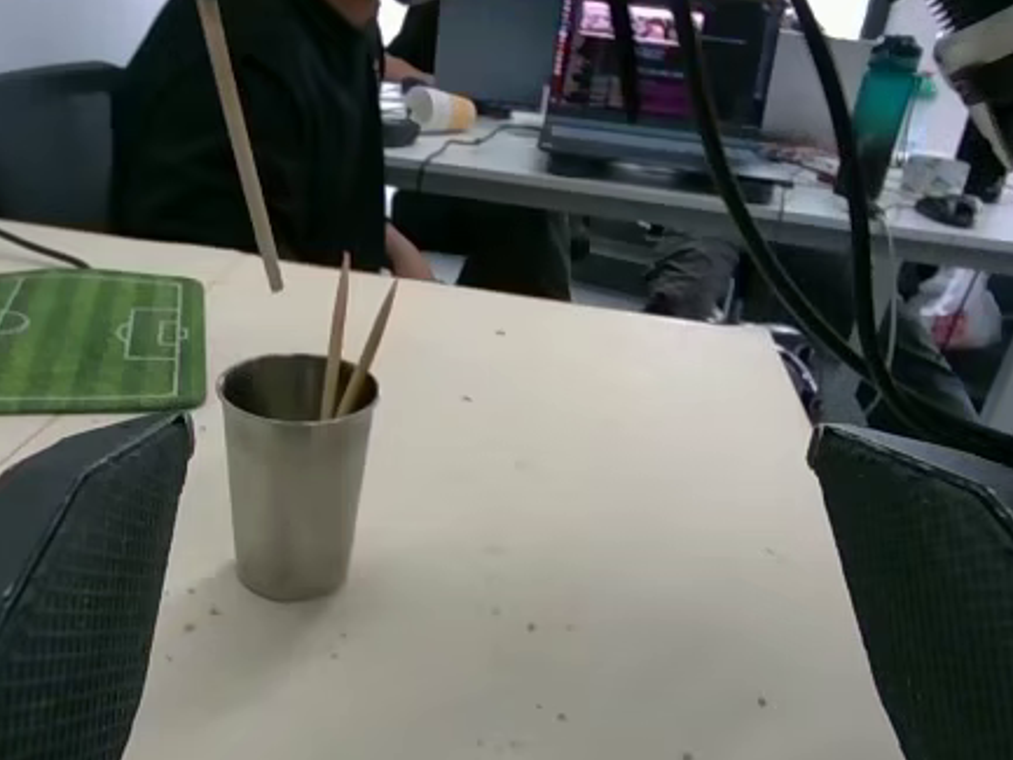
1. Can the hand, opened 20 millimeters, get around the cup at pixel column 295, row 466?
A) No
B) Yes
A
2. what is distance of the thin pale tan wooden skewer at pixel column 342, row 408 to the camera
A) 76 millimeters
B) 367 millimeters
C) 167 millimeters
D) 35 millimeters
B
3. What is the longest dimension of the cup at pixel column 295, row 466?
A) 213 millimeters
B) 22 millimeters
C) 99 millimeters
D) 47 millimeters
C
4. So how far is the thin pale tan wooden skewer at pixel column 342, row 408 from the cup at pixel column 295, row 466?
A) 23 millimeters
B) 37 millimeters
B
